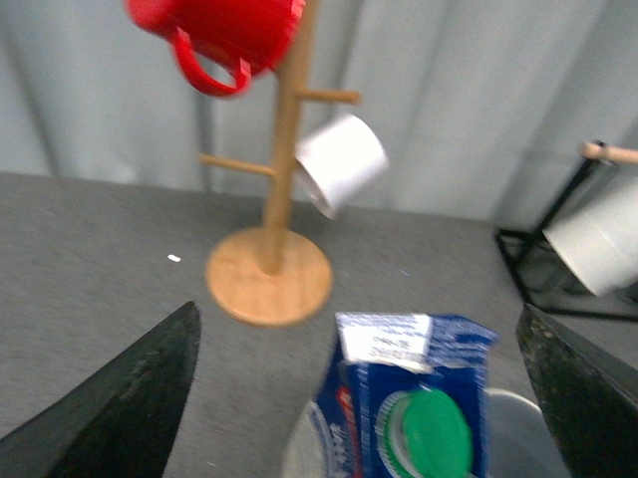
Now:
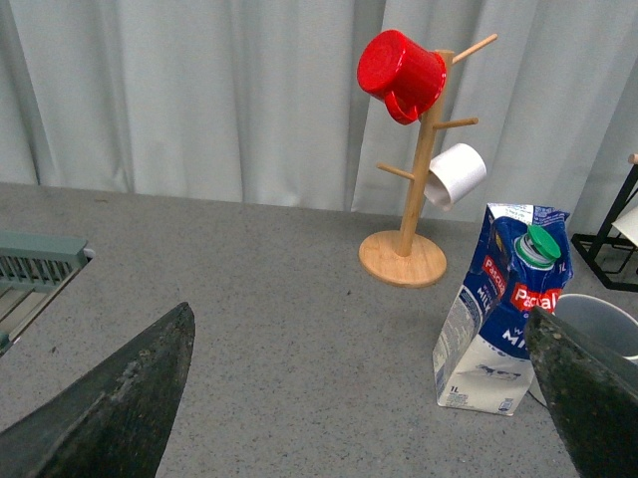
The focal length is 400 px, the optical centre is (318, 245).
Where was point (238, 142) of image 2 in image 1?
[20, 86]
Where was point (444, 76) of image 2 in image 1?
[296, 1]
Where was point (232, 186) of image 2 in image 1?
[32, 153]
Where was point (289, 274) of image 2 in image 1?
[89, 311]
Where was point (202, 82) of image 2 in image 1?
out of view
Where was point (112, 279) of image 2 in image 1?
out of view
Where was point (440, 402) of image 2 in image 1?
out of view
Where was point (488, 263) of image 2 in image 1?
[344, 398]
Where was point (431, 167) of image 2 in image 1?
[299, 157]
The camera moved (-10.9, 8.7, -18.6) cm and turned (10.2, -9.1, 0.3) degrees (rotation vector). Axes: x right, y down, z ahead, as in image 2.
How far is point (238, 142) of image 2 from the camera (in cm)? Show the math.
Match in image 1: (20, 86)
Lens distortion: small
Without the rotation = (20, 86) rotated by (-10.2, 9.1, -0.3) degrees = (120, 176)
Shift in x = 120 - 238 = -118 px
Pixels from centre = 120 - 318 = -198 px
Depth = (focal length * move right - pixels from centre * move ahead) / shift = (400 * (-10.9) - (-198) * (-18.6)) / (-118) = (-4360 - 3682.8) / (-118) = -8042.8 / (-118) = 68.2 cm
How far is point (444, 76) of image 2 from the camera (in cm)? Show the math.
Match in image 1: (296, 1)
Lens distortion: small
Without the rotation = (296, 1) rotated by (-10.2, 9.1, -0.3) degrees = (358, 89)
Shift in x = 358 - 444 = -86 px
Pixels from centre = 358 - 318 = 40 px
Depth = (focal length * move right - pixels from centre * move ahead) / shift = (400 * (-10.9) - 40 * (-18.6)) / (-86) = (-4360 - (-744)) / (-86) = -3616 / (-86) = 42.0 cm
